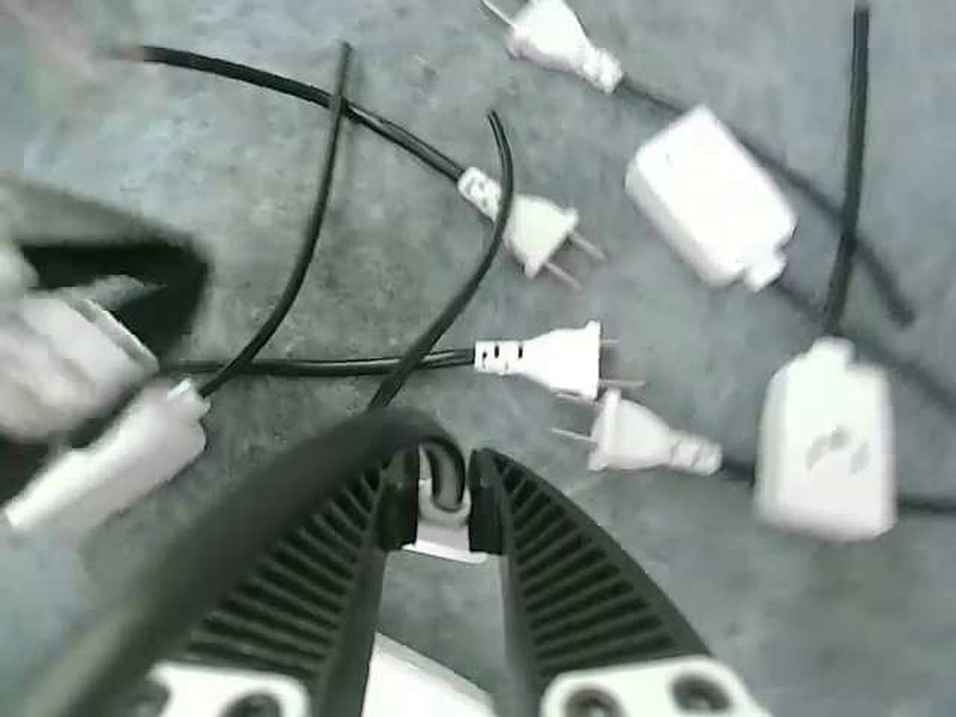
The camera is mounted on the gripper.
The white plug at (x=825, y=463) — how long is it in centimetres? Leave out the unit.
6.0

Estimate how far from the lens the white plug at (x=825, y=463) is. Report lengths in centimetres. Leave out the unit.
19.0

